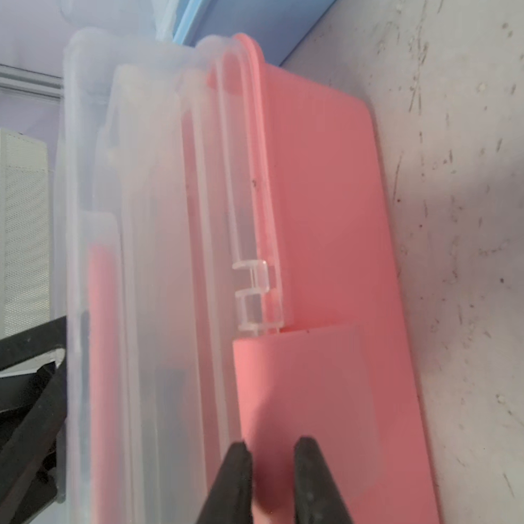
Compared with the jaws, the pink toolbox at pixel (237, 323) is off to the left.
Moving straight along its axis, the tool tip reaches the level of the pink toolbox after 3.0 cm.
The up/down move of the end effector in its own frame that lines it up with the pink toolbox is 2.0 cm up.
